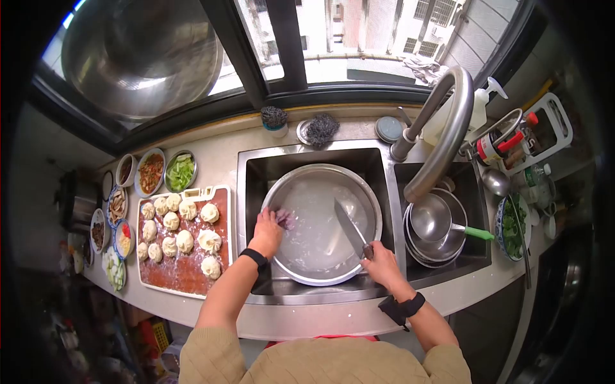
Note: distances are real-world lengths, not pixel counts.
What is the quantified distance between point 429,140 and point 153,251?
883mm

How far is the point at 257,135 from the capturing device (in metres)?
0.52

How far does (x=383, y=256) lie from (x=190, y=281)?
1.596 ft

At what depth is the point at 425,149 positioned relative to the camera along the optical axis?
20.38 inches

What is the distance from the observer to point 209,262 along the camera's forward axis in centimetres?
40.9

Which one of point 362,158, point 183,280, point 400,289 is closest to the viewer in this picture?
point 400,289

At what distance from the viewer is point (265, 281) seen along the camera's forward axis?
546mm

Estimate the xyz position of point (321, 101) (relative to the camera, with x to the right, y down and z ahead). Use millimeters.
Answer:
(37, -252, 469)

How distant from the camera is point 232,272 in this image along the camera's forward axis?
30.2cm

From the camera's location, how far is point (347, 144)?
528mm

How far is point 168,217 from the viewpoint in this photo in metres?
0.44

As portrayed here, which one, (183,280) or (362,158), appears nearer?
(183,280)

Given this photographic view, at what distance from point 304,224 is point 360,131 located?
1.044 feet

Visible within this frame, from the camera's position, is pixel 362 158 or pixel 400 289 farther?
pixel 362 158

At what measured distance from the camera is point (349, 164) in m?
0.62

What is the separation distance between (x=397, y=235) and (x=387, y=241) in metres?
0.04

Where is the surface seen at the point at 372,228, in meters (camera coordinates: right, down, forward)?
(0.187, 0.087, 0.542)

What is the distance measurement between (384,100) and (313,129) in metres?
0.21

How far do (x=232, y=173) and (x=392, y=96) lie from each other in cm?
48.0

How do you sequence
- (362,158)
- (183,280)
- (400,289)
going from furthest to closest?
1. (362,158)
2. (183,280)
3. (400,289)

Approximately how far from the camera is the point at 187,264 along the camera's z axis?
1.439 feet

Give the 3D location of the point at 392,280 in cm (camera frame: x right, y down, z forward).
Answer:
(16.9, 16.1, 33.8)
